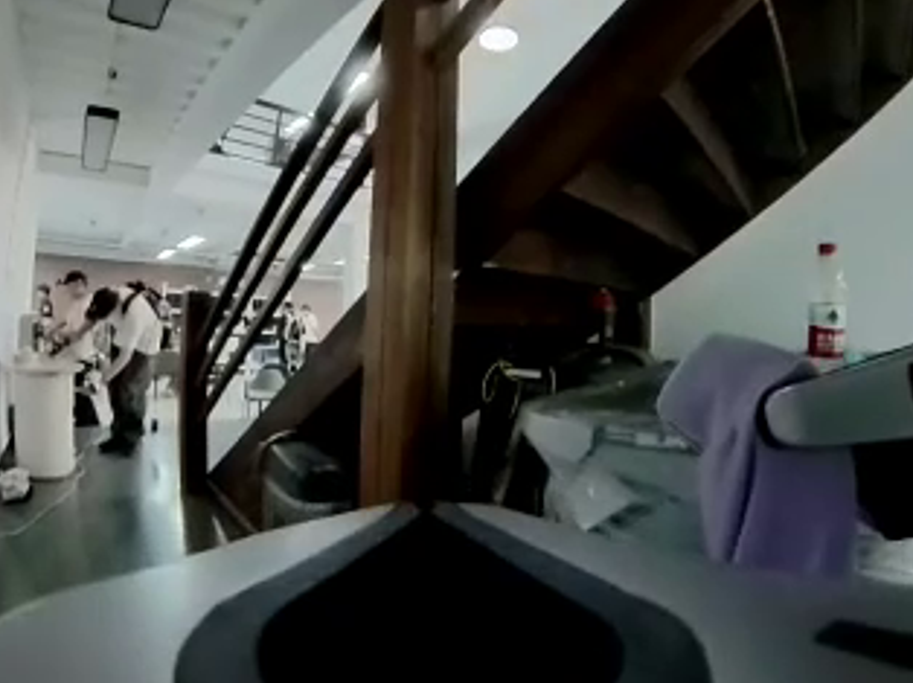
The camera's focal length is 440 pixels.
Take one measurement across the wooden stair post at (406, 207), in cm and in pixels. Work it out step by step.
True size ~ 19.0 cm
Edges: (373, 207), (454, 208)
Size in the image = sqrt((454 - 373)**2 + (208 - 207)**2) = 81 px
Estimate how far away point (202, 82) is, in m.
2.37
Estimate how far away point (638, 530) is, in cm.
52.5
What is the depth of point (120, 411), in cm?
299.0
